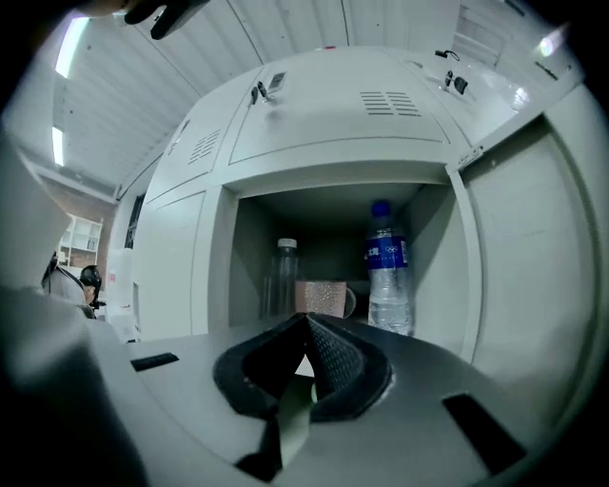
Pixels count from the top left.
Q: What depth does the camera see the surface at [417, 310] at, in centimetres?
A: 18.0 centimetres
Q: the depth at the pink glittery cup near [322, 298], in centimetres?
A: 19.9 centimetres
Q: Between the surface at [432, 282] and the surface at [250, 211], how much farther out is the latter, in centimetres?
A: 8.9 centimetres
